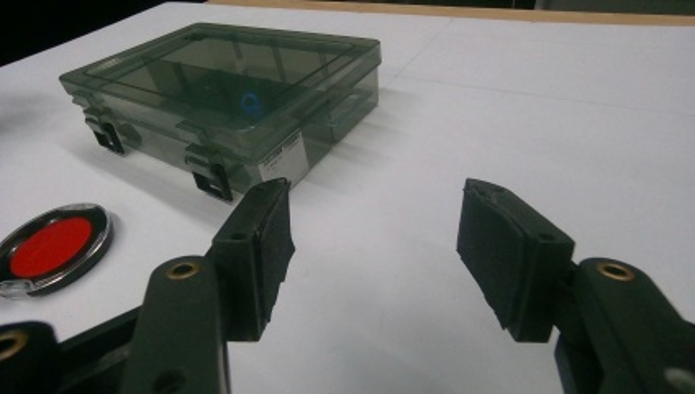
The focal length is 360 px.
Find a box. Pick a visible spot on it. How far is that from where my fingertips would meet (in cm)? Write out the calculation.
Where the fingertips would meet: at (375, 217), depth ~ 11.2 cm
Box: at (235, 100), depth ~ 26.5 cm
Ahead = object depth - fingertip depth = 26.5 - 11.2 = 15.3 cm
Right of the fingertips ~ -9.2 cm
Down from the fingertips ~ -7.8 cm
Straight-line distance = sqrt(ahead**2 + right**2 + down**2) = sqrt(15.3**2 + (-9.2)**2 + (-7.8)**2) = 19.5 cm
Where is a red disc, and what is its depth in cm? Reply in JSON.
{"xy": [51, 247], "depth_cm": 19.1}
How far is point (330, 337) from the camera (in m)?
0.14
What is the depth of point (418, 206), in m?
0.19
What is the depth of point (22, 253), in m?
0.19
